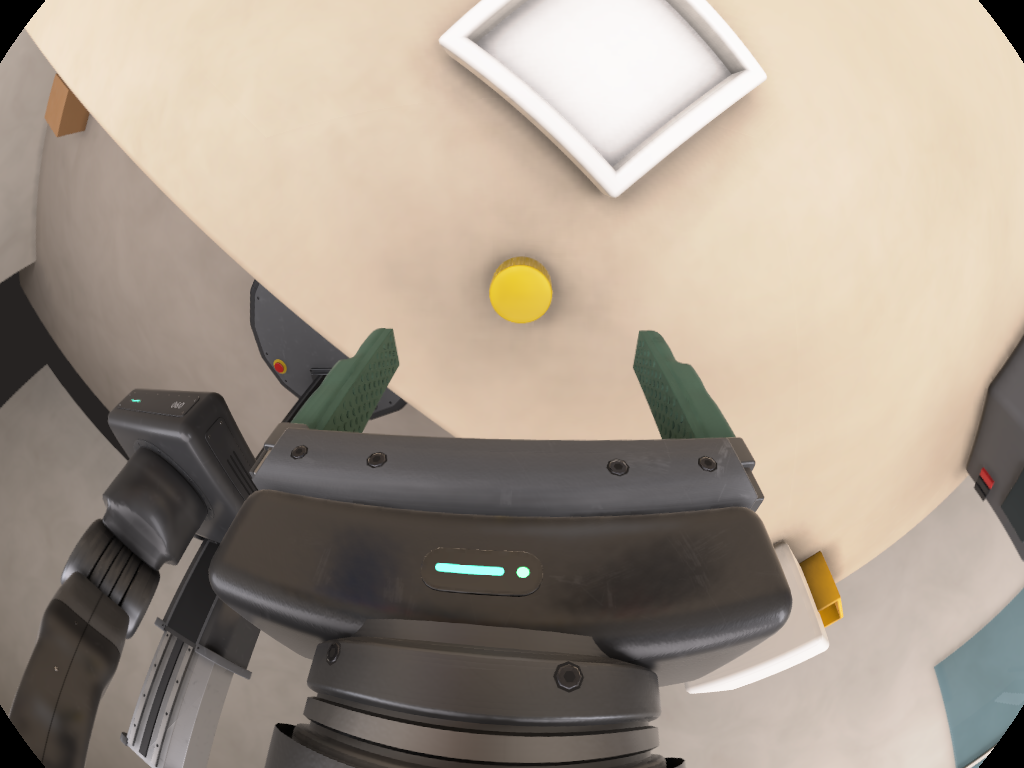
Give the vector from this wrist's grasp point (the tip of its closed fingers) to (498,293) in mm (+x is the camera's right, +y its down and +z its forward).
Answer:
(-8, -28, 15)

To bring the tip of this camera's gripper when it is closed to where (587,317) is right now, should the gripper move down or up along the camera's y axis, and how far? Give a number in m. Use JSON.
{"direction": "up", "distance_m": 0.021}

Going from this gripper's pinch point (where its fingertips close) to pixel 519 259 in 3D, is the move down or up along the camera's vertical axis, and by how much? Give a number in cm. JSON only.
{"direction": "up", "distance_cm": 4.7}

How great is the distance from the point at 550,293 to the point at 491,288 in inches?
1.16

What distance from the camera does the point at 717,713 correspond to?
3.509 feet

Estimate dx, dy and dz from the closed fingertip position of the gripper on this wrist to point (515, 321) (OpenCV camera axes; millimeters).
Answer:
(1, -15, 23)

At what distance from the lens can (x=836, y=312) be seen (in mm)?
182

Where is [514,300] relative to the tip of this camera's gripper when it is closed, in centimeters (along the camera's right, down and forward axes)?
(0.0, -2.5, 1.7)

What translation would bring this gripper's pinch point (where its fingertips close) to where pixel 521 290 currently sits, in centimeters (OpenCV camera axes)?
(0.4, -2.9, 1.3)

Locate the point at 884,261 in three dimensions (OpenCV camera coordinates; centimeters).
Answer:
(27.1, -8.9, 15.4)

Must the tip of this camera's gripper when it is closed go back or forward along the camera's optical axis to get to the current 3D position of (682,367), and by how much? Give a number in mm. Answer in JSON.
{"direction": "back", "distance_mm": 37}

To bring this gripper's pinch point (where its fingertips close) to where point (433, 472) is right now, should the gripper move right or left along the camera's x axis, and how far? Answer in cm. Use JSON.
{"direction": "left", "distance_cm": 1.7}

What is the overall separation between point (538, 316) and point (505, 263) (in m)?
0.03

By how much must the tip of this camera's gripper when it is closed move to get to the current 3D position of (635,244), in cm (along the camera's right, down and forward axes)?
(6.4, -5.7, 1.3)

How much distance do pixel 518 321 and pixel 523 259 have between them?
0.03m

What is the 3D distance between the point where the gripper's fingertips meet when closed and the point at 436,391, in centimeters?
9.2

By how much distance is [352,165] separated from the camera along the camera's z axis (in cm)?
15.6

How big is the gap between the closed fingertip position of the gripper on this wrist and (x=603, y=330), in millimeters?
69

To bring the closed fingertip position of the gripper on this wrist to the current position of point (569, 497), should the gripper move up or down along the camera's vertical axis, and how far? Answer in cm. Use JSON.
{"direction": "down", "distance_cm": 3.8}

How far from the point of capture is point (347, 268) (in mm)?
190
